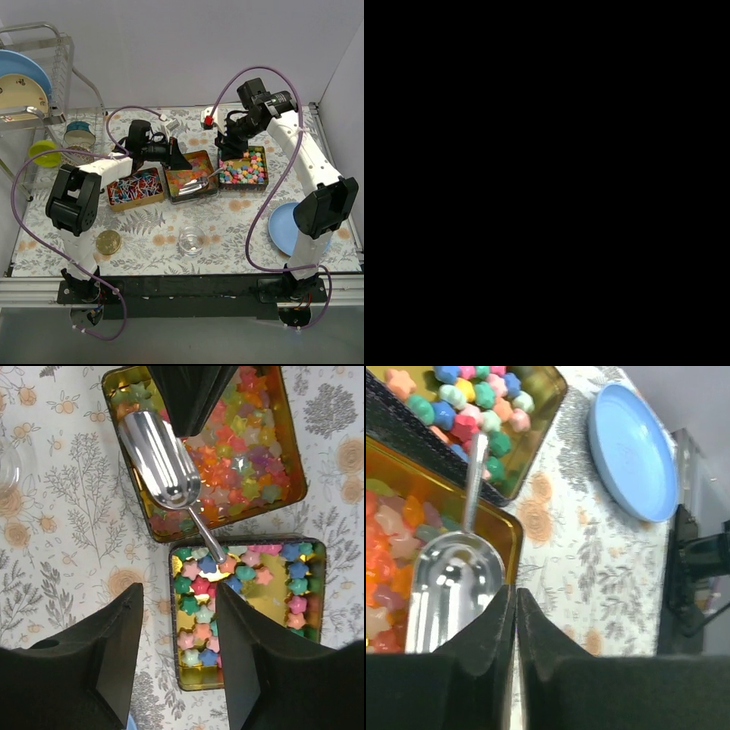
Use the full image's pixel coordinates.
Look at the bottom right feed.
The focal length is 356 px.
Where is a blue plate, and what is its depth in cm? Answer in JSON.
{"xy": [634, 449], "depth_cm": 51.8}
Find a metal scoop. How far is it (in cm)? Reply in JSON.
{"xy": [454, 589], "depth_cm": 23.3}
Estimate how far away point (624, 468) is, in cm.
48.9
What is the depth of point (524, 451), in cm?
31.5
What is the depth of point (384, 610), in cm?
22.4
